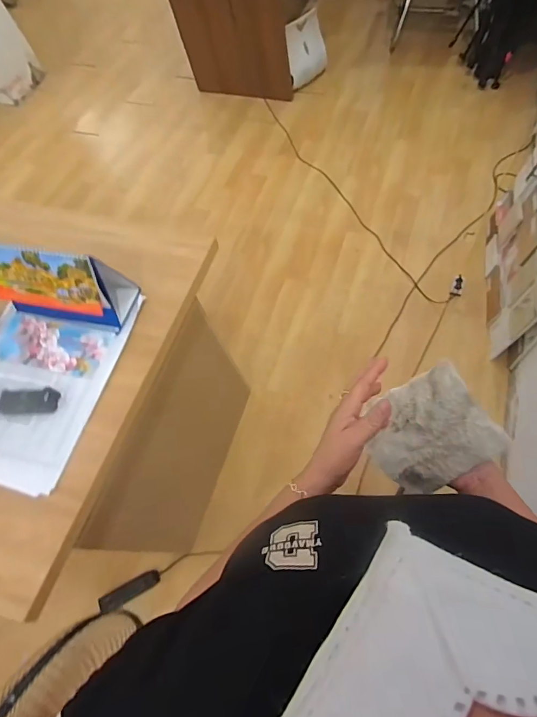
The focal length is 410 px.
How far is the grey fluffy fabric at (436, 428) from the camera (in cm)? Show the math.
Opposite edges: (372, 462), (480, 405)
True size ≈ 16.4 cm
Size in pixels = sqrt((480 - 372)^2 + (462 - 405)^2) = 122 px
Distance = focal length * true size / size in pixels = 410 * 16.4 / 122 = 55.1 cm
